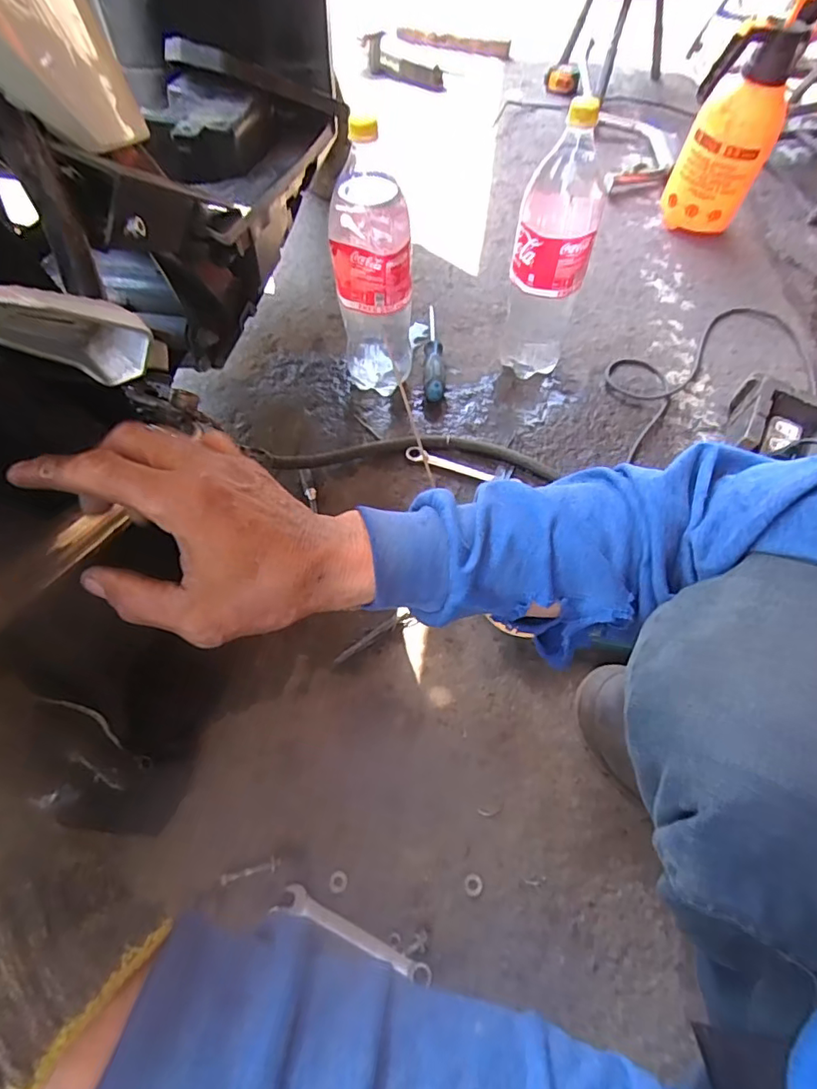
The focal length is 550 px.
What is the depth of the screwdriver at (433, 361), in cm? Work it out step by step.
Opposite edges: (433, 307), (433, 404)
True size parallel to the image plane: about 15.0 cm
Size in pixels = 404 - 307 = 97 px
Distance from the camera = focal length * true size / size in pixels = 550 * 15.0 / 97 = 85.1 cm
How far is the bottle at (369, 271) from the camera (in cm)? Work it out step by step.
Opposite edges: (369, 114), (369, 390)
True size parallel to the image plane: about 34.6 cm
Size in pixels = 390 - 114 = 276 px
Distance from the camera = focal length * true size / size in pixels = 550 * 34.6 / 276 = 68.9 cm
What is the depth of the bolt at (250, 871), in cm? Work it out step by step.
Opposite edges: (219, 883), (281, 861)
True size parallel to the image plane: about 6.0 cm
Size in pixels = sqrt((281 - 219)^2 + (883 - 861)^2) = 66 px
Distance from the camera = focal length * true size / size in pixels = 550 * 6.0 / 66 = 50.0 cm
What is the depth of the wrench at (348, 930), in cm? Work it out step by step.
Opposite edges: (280, 898), (431, 972)
True size parallel to the image plane: about 14.7 cm
Size in pixels = sqrt((431 - 280)^2 + (972 - 898)^2) = 168 px
Distance from the camera = focal length * true size / size in pixels = 550 * 14.7 / 168 = 48.1 cm
